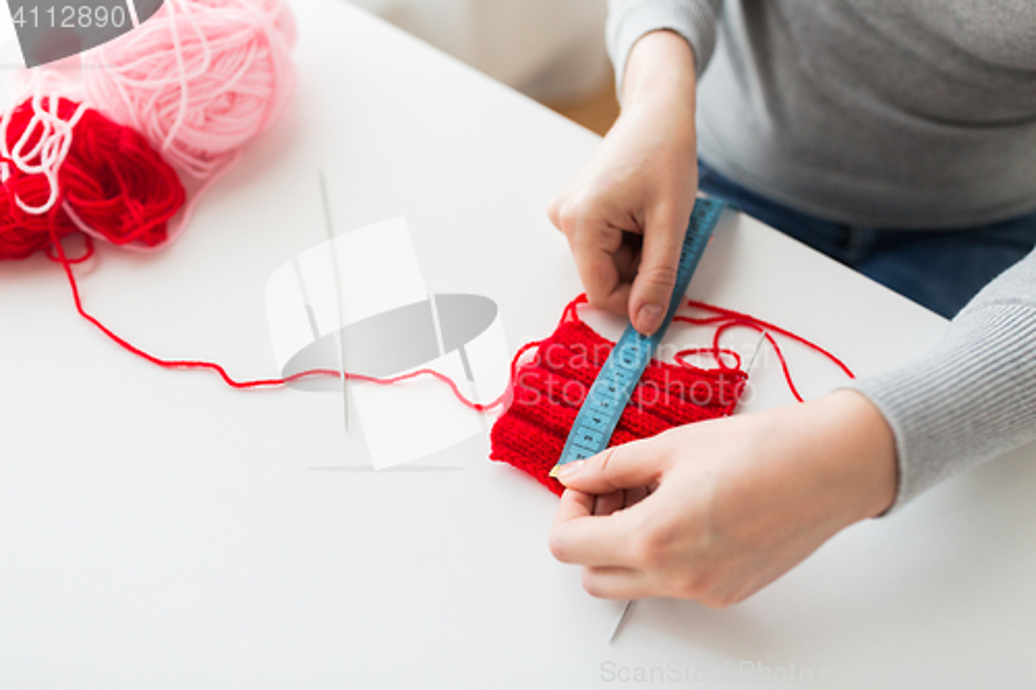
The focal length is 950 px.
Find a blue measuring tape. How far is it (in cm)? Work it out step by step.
Location: (635, 351)
Opposite edges: (554, 475), (720, 202)
Apparent size = √((720 − 554)² + (475 − 202)²) = 320 px
Physical size ≈ 14.5 cm
Distance = focal length × physical size / apparent size = 950 × 14.5 / 320 = 43.0 cm
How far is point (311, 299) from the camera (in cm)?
46.5
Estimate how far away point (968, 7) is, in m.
0.457
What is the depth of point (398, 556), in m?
0.393
